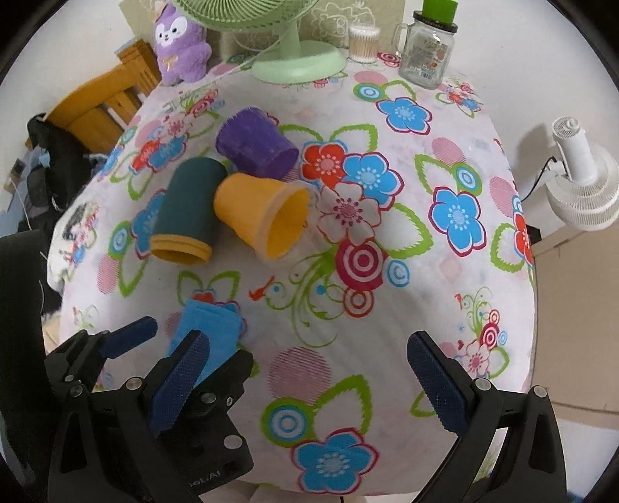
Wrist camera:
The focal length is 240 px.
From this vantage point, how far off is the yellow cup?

It's 170 mm away.

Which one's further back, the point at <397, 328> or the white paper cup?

The camera can't see the white paper cup from here.

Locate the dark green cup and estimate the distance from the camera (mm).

<185, 209>, 198 mm

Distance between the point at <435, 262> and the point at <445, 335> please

~75 mm

